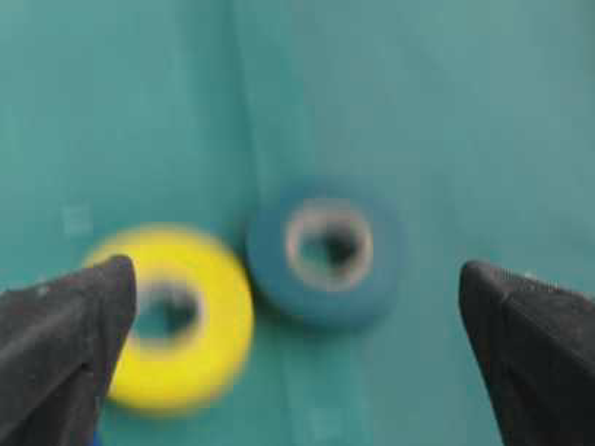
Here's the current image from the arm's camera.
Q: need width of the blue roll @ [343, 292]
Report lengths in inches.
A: 2.7 in
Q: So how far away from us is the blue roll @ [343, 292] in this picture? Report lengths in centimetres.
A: 39.5 cm
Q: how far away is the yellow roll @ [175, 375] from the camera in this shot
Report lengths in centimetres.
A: 37.3 cm
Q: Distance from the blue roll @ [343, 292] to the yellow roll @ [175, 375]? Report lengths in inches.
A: 3.1 in
